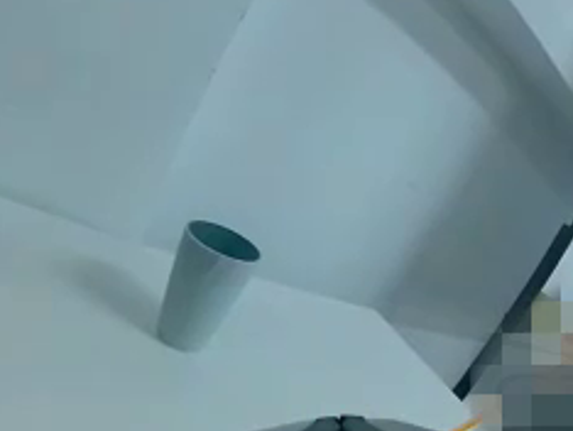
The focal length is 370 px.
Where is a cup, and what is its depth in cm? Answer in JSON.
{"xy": [206, 285], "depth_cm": 32.2}
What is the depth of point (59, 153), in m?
0.408
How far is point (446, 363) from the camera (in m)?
1.360
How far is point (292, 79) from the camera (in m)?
0.673
